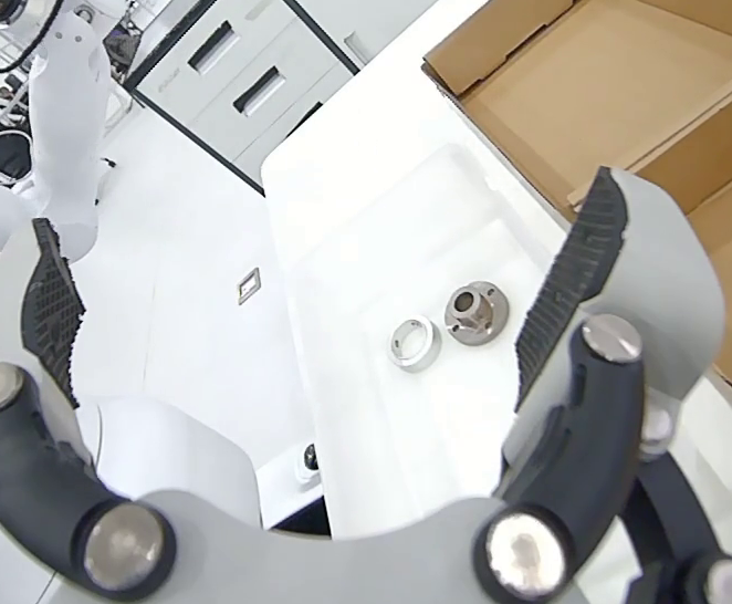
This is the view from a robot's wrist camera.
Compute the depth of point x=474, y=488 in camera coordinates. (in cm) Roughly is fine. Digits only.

41

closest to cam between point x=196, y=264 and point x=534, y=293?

point x=534, y=293

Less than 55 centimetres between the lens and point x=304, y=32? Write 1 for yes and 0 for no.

0

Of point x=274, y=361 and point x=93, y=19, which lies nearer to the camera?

point x=93, y=19

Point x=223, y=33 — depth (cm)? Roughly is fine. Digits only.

95

